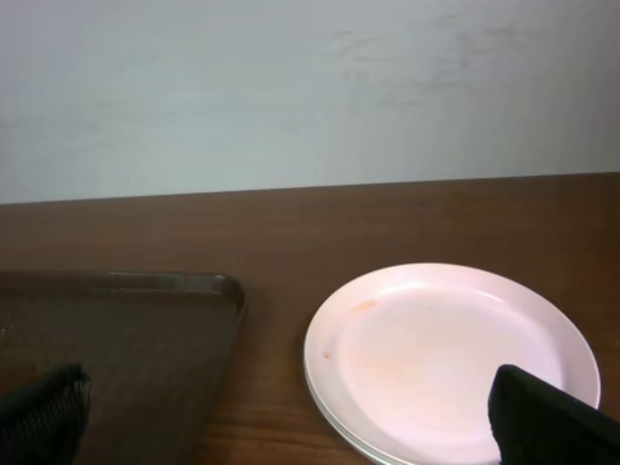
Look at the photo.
excess range of the surface at (153, 154) relative to the top plate at (452, 355) (m) ... 0.304
dist the top plate at (452, 355) to the surface at (333, 280) (m) ... 0.137
the surface at (206, 140) distance to camera (m) ... 0.606
the pale wall at (266, 91) depth (from camera) (m) ... 0.566
measured distance the pale wall at (266, 91) to the surface at (464, 206) (m) ... 0.300
